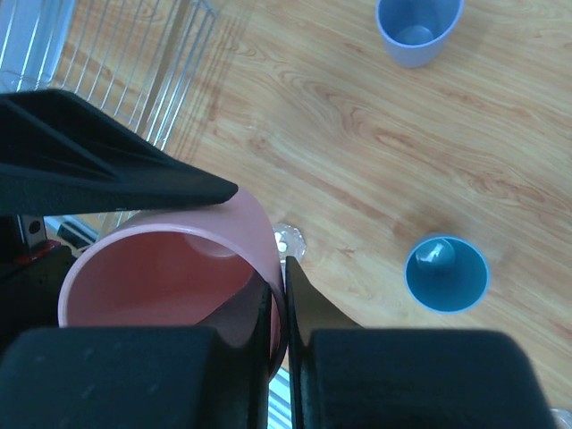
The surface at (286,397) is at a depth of 6.2 cm.
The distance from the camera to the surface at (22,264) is 15.3 cm.
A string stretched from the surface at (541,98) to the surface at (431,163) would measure 13.5 cm.
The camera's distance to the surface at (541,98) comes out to 39.0 cm.
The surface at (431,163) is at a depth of 43.2 cm.
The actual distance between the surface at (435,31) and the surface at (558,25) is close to 12.7 cm.
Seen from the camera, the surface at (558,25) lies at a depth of 38.0 cm.
